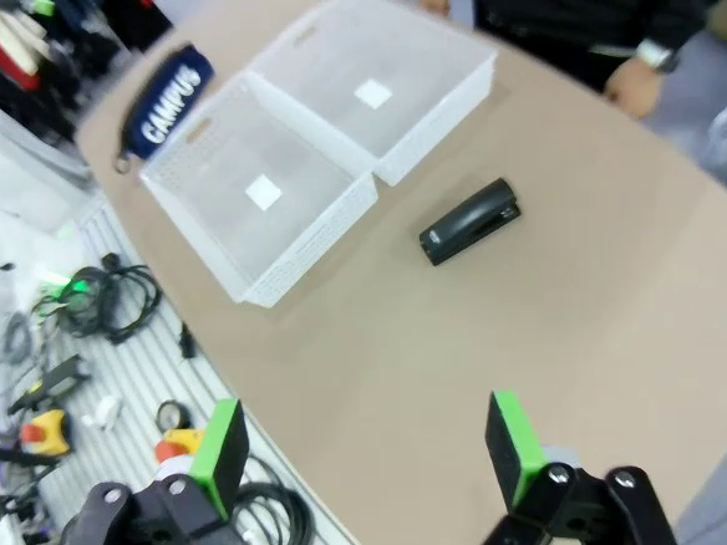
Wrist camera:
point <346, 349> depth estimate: 49.8 cm.
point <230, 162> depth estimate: 64.0 cm.
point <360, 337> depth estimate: 49.8 cm.
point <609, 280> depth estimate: 44.0 cm.
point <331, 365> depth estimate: 49.6 cm.
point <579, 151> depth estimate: 49.8 cm.
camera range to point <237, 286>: 49.3 cm.
